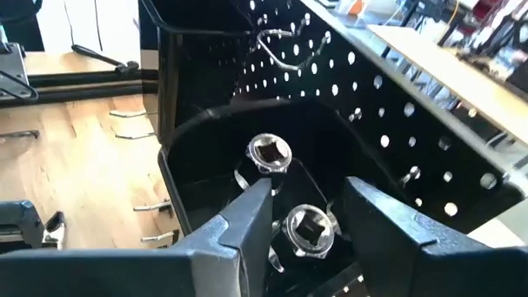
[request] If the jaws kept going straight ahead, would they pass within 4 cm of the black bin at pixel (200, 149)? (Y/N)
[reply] N
